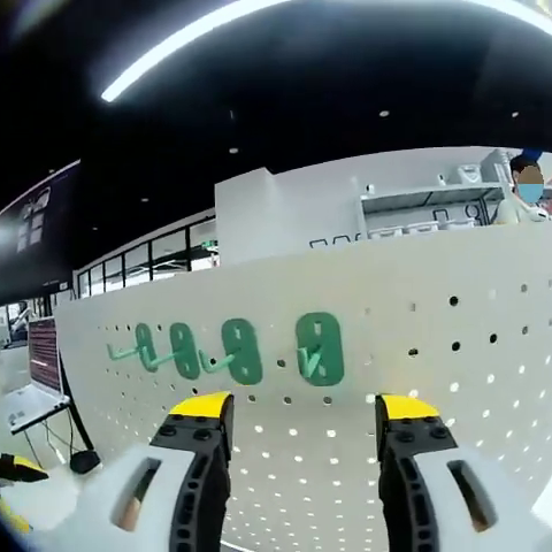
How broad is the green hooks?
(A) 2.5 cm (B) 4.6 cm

A

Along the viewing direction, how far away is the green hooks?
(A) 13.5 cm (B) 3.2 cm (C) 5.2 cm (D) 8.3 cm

A

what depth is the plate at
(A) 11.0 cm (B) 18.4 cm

A

